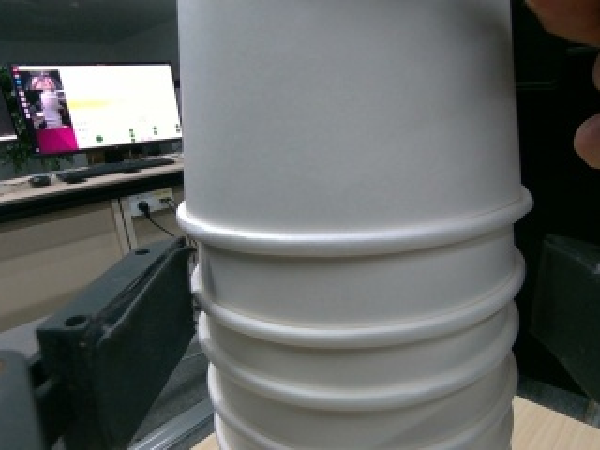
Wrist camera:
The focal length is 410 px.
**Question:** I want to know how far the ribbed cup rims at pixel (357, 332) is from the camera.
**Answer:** Close to 2.6 inches.

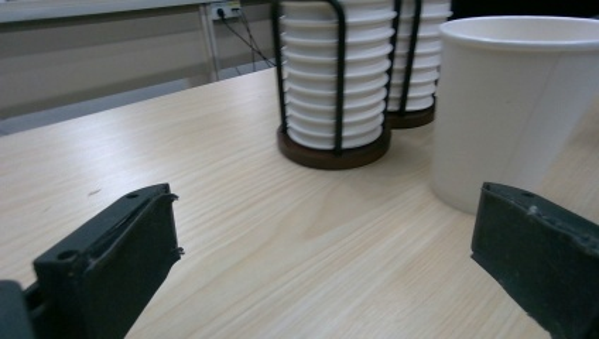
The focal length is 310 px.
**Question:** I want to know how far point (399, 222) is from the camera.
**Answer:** Close to 7.7 inches.

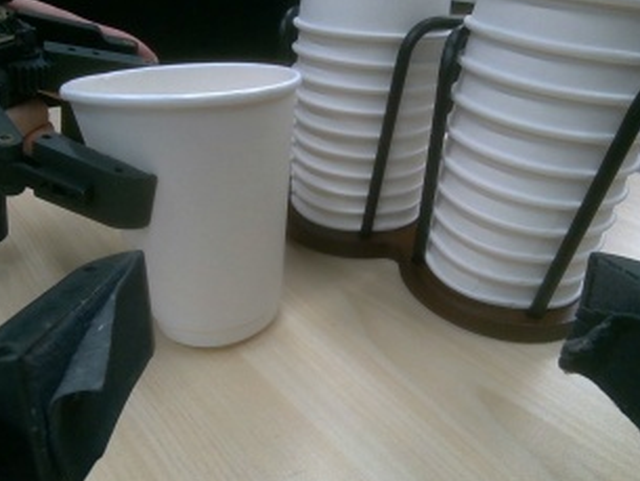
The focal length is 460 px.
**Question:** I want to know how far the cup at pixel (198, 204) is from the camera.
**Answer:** Close to 6.5 inches.

